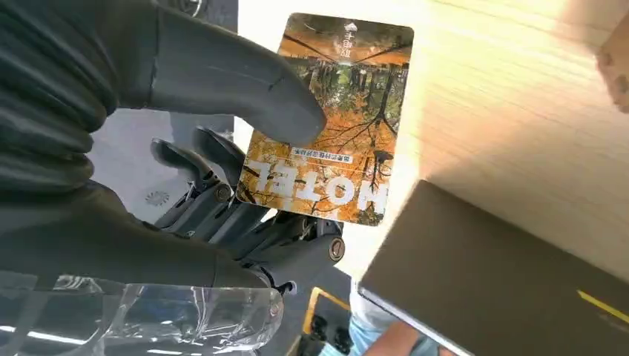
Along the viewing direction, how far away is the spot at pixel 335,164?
119 millimeters or so.
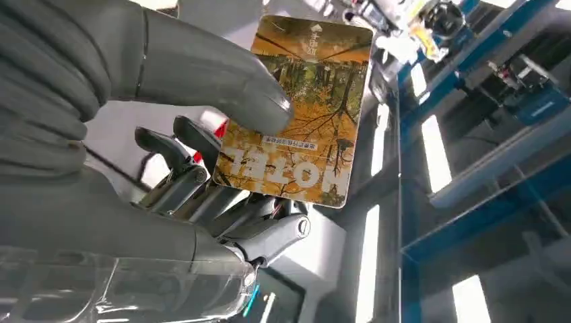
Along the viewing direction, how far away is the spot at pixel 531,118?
1811 millimeters or so.
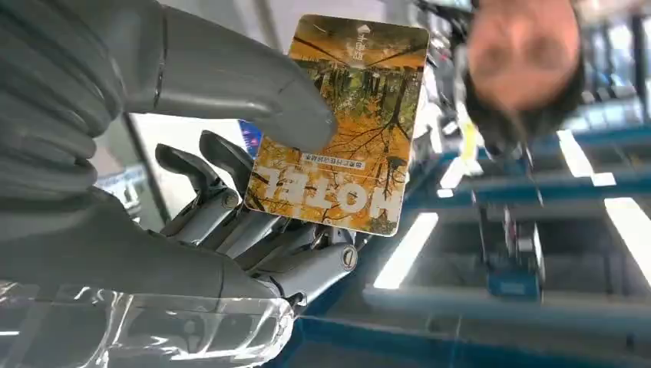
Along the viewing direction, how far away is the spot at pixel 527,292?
1730 millimeters or so.
